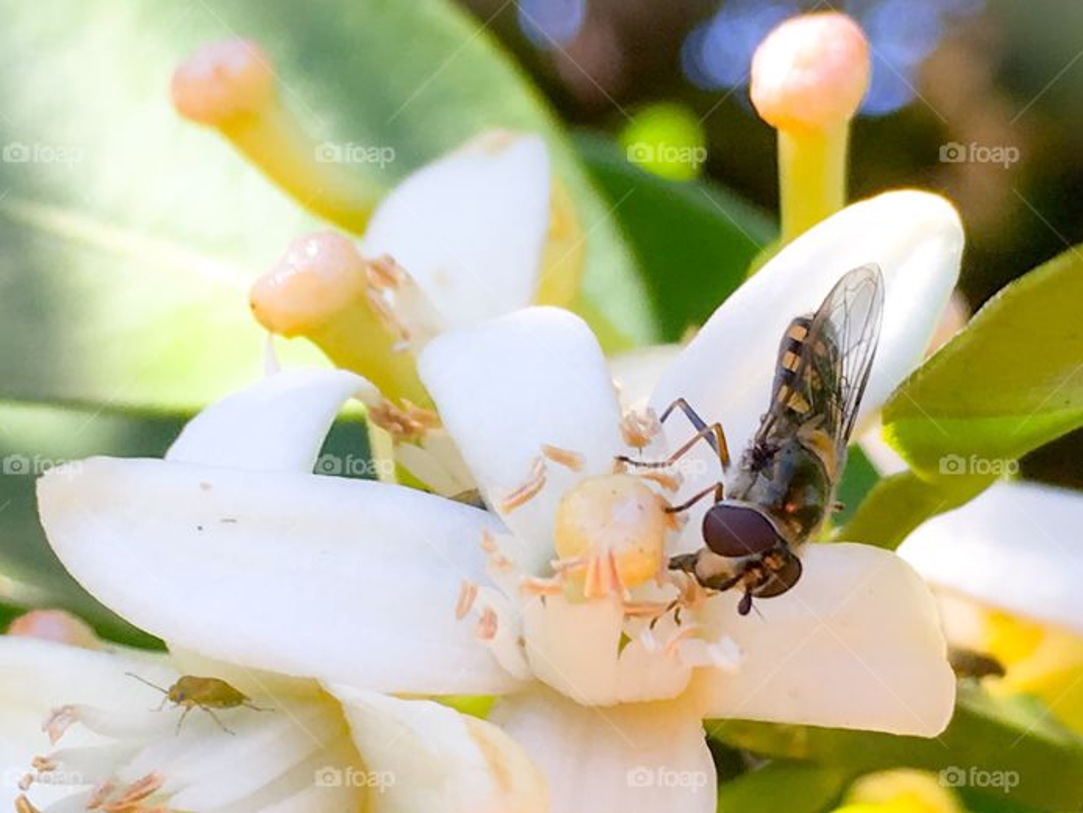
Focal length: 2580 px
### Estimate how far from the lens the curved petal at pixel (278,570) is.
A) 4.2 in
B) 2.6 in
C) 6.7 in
B)

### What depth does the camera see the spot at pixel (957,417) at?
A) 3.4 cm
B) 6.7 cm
B)

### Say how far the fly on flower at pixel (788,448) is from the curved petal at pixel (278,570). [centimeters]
1.4 cm

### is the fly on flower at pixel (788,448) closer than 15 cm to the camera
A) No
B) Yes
B)

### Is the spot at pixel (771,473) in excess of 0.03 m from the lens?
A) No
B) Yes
B)

